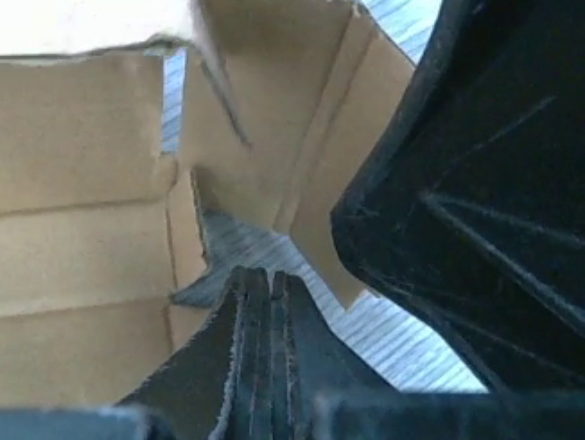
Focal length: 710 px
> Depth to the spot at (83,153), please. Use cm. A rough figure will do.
17cm.
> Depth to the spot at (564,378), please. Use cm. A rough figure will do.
9cm.
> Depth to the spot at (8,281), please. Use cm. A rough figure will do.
16cm.
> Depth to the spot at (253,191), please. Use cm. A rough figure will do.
16cm.
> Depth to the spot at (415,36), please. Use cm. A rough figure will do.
21cm.
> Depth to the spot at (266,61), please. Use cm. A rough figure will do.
12cm.
